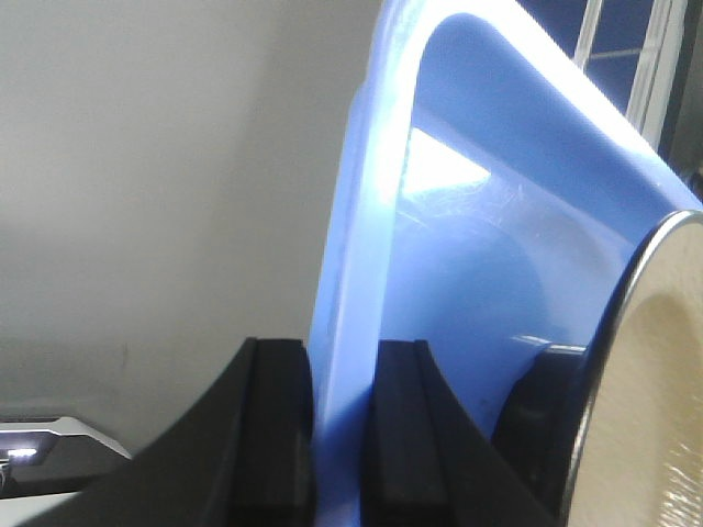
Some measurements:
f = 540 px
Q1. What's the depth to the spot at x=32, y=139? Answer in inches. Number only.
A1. 40.2

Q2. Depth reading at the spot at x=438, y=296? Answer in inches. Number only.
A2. 8.5

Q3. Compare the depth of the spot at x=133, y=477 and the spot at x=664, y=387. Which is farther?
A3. spot at x=664, y=387

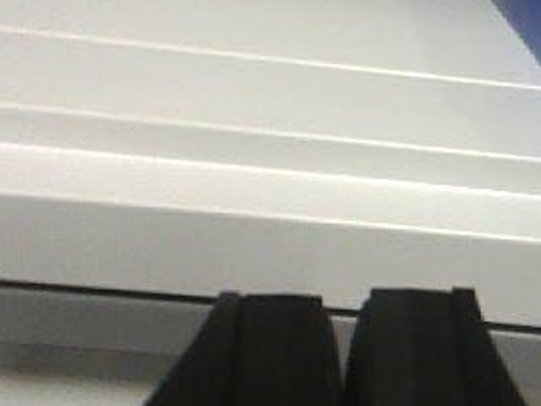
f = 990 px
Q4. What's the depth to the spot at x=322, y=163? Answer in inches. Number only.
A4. 9.9

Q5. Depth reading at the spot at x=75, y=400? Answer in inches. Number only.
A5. 9.7

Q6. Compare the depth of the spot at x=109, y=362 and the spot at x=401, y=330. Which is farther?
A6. spot at x=109, y=362

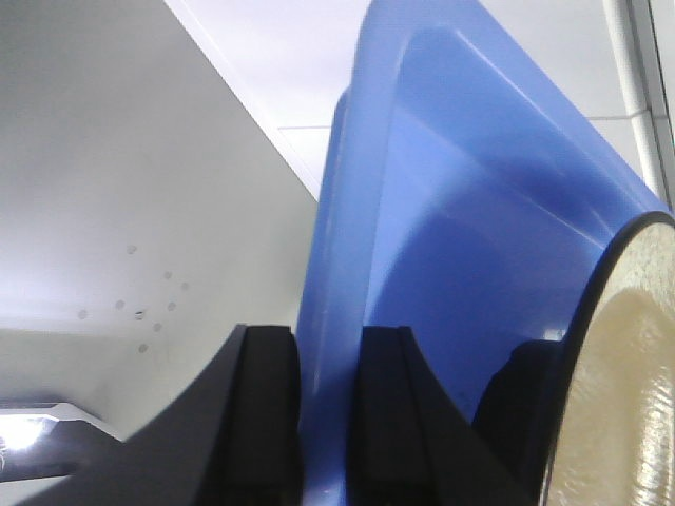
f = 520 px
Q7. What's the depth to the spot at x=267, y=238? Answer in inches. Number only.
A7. 56.4

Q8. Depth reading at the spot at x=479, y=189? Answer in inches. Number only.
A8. 8.3

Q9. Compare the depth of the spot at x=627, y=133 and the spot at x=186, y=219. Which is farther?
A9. spot at x=186, y=219

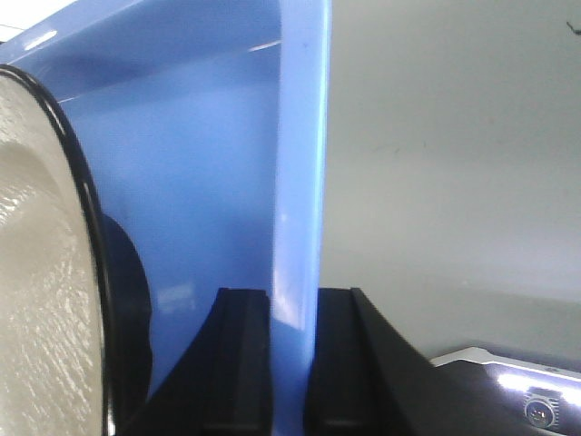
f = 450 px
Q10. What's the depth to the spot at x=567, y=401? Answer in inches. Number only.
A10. 33.8

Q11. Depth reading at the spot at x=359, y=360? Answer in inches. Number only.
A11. 3.5

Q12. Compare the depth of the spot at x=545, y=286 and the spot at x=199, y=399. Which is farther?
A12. spot at x=545, y=286

